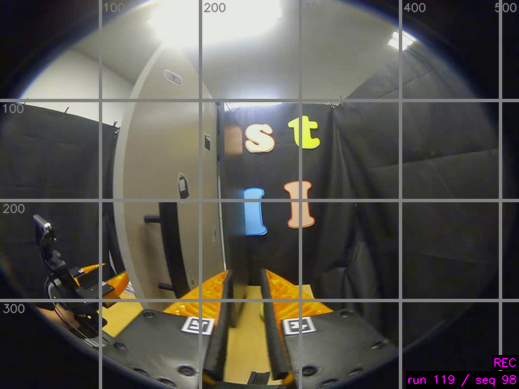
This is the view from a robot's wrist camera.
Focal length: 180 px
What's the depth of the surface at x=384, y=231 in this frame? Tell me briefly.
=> It's about 23.7 in away.
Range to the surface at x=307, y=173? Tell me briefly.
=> Close to 36.6 in.
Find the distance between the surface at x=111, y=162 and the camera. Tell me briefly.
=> Somewhere near 38.8 in.
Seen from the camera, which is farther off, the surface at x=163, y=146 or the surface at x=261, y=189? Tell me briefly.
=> The surface at x=261, y=189 is further away.
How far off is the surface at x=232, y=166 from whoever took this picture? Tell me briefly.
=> Looks like 20.9 in.
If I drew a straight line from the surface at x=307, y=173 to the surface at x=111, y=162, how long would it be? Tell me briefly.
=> Somewhere around 57.7 in.
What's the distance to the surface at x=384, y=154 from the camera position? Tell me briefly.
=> Estimated at 22.3 in.
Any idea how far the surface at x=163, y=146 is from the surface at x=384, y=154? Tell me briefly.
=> I get 29.9 in.
